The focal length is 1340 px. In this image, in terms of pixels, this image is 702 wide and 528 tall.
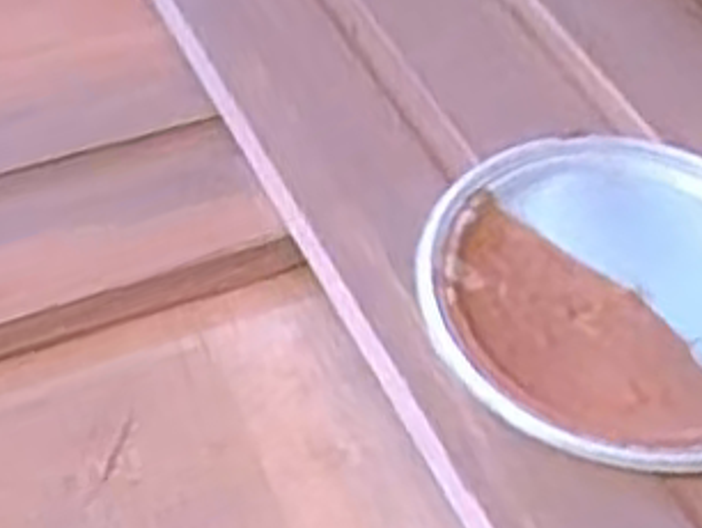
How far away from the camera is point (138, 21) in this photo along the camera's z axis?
731 millimetres

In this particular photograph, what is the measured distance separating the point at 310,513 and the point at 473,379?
3.31 inches

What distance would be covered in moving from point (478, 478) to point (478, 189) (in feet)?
0.481

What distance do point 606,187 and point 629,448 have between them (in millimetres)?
135

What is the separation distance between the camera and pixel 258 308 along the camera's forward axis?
1.998 ft

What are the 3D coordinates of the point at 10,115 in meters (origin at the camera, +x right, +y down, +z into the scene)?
(-0.170, -0.074, 0.671)

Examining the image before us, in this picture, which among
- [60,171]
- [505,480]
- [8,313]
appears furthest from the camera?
[60,171]

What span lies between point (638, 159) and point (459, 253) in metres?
0.100

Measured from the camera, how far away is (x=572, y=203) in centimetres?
60.3

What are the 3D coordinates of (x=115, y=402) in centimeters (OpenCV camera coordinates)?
(-9.9, 5.8, 57.0)

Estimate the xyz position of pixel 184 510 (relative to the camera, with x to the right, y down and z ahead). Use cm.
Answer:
(-6.6, 9.8, 53.7)

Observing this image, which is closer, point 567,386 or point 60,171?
point 567,386

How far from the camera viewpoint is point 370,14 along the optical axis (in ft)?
2.895

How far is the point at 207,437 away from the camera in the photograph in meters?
0.561

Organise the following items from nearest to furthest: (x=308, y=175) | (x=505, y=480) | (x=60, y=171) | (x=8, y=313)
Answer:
(x=505, y=480)
(x=8, y=313)
(x=60, y=171)
(x=308, y=175)

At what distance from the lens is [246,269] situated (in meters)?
0.619

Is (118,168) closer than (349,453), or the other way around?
(349,453)

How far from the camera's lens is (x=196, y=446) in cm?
55.7

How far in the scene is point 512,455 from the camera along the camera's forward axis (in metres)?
0.524

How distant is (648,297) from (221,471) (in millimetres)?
196

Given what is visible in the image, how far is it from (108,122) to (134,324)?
12.6 cm

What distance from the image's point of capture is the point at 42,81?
0.692 metres
